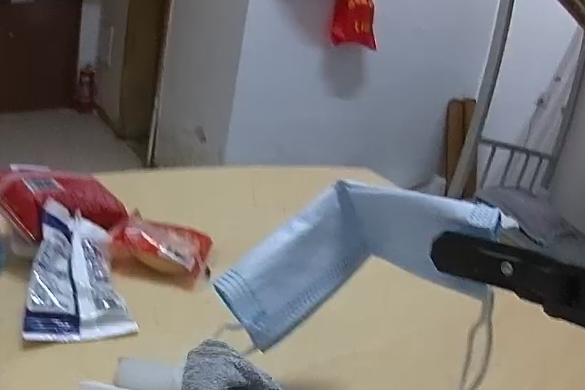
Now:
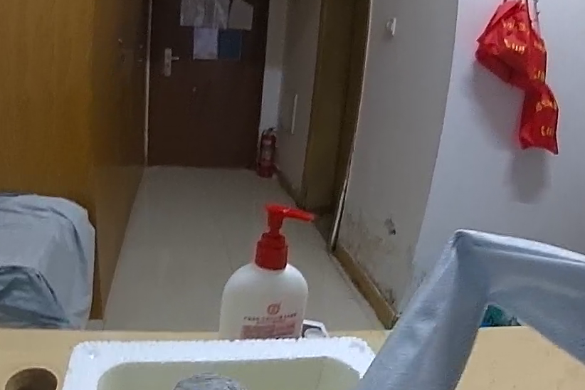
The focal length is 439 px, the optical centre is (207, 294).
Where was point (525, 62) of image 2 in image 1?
out of view
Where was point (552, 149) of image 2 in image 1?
[369, 45]
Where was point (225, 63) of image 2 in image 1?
[42, 5]
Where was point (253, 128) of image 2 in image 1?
[71, 66]
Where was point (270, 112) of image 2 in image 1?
[88, 49]
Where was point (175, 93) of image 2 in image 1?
out of view
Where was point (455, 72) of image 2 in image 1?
out of view
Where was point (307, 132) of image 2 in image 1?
[121, 61]
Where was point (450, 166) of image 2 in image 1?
[256, 65]
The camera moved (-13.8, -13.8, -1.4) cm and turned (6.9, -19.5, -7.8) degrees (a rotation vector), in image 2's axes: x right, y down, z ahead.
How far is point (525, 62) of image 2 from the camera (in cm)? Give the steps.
Same point in image 1: out of view, so can't triangulate
Depth ~ 111.1 cm
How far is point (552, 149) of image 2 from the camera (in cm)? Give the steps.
Same point in image 1: (369, 45)
Lens distortion: too large to triangulate
Depth ~ 132.8 cm
